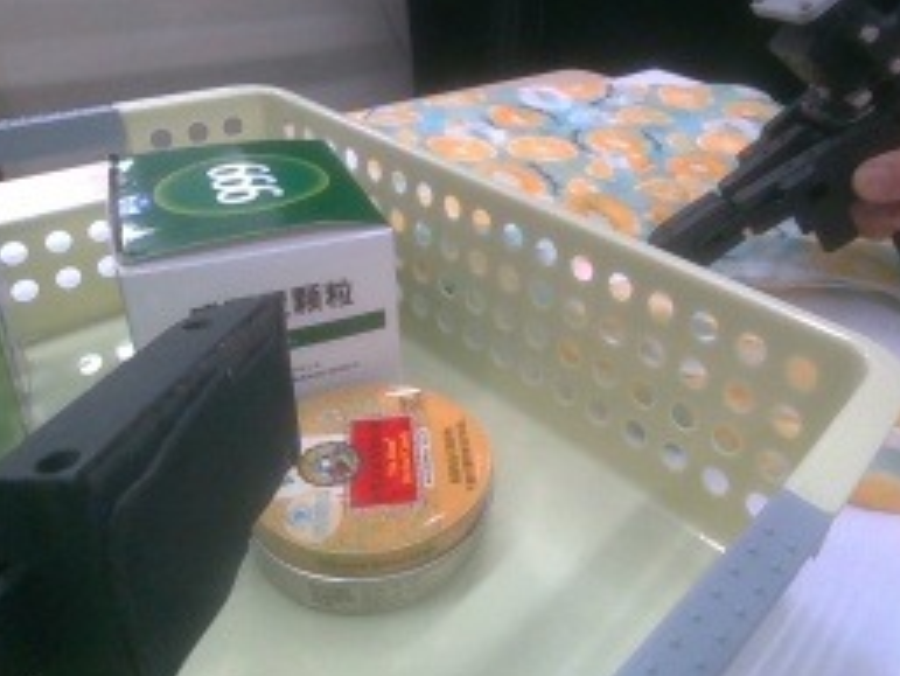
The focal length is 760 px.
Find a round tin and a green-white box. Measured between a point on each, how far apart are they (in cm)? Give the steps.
Round tin: at (372, 516), depth ~ 20.4 cm
Green-white box: at (246, 218), depth ~ 22.5 cm
Offset in the image plane ~ 9.2 cm
Depth offset = 22.5 - 20.4 = 2.1 cm
Total distance = sqrt(offset in the image plane**2 + depth offset**2) = sqrt(9.2**2 + 2.1**2) = 9.4 cm
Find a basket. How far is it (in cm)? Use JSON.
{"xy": [677, 401], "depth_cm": 23.0}
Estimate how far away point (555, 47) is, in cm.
150.1
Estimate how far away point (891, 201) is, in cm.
31.5
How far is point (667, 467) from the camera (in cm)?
24.0
